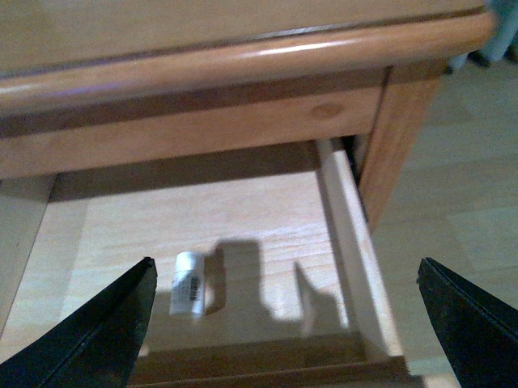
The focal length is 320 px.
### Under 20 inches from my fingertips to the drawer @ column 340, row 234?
Yes.

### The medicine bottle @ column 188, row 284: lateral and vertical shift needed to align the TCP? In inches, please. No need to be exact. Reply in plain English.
You'd go 3 inches to the left and 6 inches down.

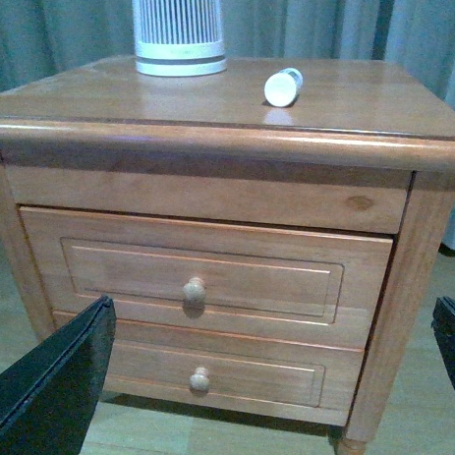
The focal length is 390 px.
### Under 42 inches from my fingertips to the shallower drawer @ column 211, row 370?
Yes.

